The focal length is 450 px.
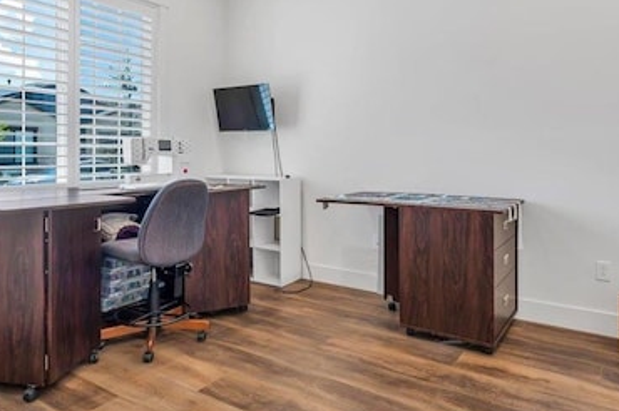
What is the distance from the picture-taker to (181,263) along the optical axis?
292 cm

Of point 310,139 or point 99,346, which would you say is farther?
point 310,139

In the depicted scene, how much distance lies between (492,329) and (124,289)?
2.34 m

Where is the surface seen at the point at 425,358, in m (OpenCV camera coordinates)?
(0.67, 0.85, 2.68)

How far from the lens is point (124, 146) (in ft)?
10.3

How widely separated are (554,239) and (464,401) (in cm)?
137

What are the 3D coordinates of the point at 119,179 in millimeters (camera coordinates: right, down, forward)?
(-1555, -240, 3848)

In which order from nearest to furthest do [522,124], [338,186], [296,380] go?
[296,380], [522,124], [338,186]

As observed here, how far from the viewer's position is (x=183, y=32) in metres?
4.13

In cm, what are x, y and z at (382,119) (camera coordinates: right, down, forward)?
(61, -72, 364)

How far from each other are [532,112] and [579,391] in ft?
5.54

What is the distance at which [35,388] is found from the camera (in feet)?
7.86

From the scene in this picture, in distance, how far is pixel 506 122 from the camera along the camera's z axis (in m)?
3.05

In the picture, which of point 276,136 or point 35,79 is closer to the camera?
point 35,79

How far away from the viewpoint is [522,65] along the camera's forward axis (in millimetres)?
2934

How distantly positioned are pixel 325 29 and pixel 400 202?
186cm

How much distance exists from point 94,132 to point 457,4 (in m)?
2.96

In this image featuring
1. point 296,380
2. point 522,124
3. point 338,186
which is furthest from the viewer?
point 338,186

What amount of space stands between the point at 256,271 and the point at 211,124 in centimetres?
151

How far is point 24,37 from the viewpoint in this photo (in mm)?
3077

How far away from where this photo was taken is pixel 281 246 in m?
4.01

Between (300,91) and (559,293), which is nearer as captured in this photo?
(559,293)

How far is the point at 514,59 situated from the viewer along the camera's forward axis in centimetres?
296
